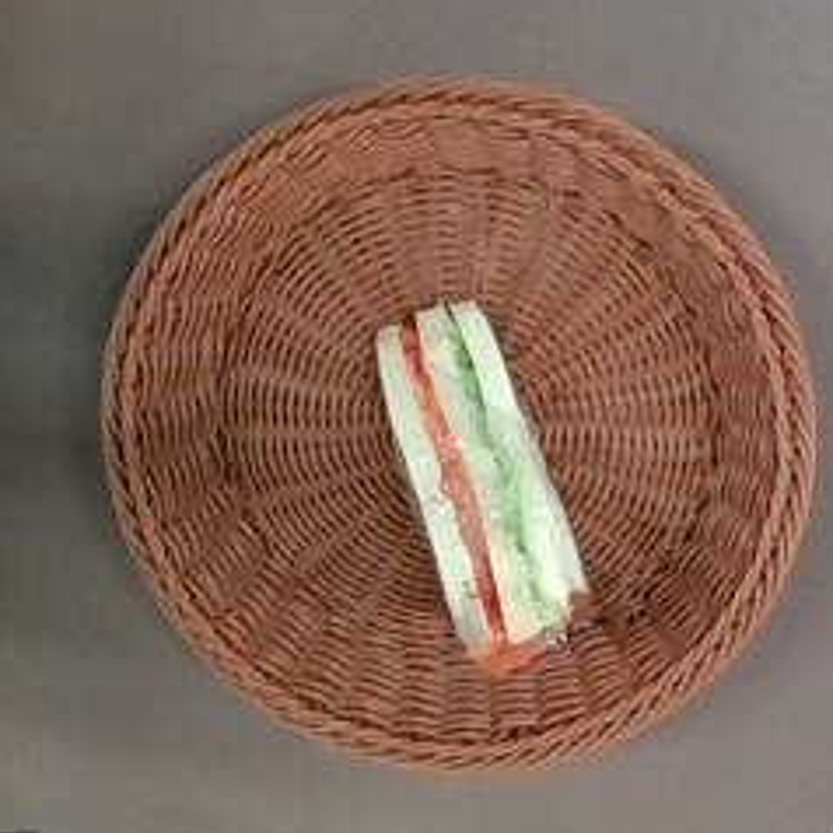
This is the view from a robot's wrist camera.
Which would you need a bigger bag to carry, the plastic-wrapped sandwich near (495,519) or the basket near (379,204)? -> the basket
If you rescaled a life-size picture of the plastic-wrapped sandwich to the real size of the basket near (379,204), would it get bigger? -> yes
